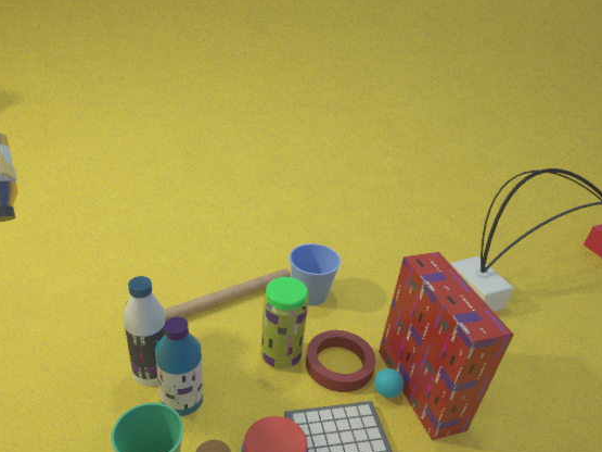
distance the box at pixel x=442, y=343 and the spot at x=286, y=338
Approx. 218 millimetres
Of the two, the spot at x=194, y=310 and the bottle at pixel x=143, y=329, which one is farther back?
The spot at x=194, y=310
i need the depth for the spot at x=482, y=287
Approx. 915 millimetres
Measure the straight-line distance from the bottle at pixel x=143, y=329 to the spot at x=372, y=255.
Approx. 532 millimetres
